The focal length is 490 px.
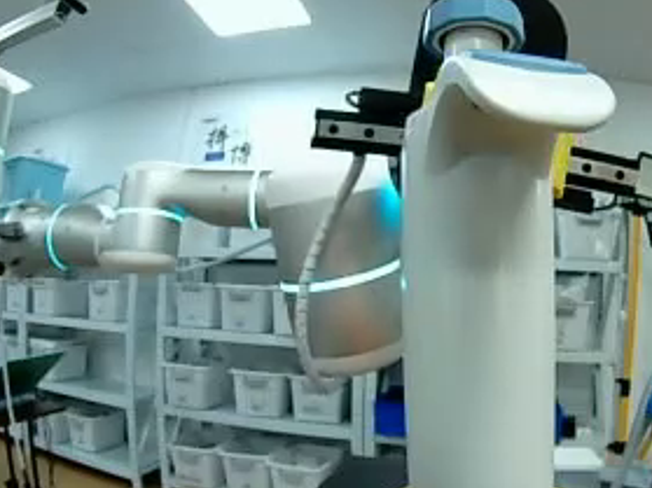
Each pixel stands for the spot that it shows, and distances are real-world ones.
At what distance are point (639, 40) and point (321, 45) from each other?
1812mm

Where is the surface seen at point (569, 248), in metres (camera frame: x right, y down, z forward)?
(1.089, 0.003, 2.041)

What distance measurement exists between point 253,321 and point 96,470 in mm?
1656

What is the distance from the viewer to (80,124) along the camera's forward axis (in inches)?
151.41

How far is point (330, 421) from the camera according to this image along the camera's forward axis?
7.578 feet

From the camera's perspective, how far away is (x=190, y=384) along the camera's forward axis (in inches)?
97.63

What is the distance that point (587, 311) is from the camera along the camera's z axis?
192.2 cm

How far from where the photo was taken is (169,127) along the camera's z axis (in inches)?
137.68

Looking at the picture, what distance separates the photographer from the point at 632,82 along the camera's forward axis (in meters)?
2.533

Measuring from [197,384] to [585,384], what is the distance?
209.0 centimetres

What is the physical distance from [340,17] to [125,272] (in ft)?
7.145

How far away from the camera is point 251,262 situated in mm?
2985

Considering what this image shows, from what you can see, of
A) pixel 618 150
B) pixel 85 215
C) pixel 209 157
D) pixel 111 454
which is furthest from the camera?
pixel 209 157

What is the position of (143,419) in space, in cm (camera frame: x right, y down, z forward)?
(-118.2, 98.8, 276.7)

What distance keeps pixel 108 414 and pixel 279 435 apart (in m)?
1.280

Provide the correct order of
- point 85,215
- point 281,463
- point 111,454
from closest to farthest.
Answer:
point 85,215, point 281,463, point 111,454

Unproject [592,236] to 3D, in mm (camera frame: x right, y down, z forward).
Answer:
(1189, -56, 1997)

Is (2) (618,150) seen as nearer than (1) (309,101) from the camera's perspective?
Yes

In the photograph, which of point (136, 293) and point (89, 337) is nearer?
point (136, 293)

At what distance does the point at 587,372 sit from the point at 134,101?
12.367 feet

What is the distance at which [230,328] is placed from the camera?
250.8 centimetres

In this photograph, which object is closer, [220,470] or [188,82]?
[220,470]

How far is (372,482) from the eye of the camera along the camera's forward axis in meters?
0.877
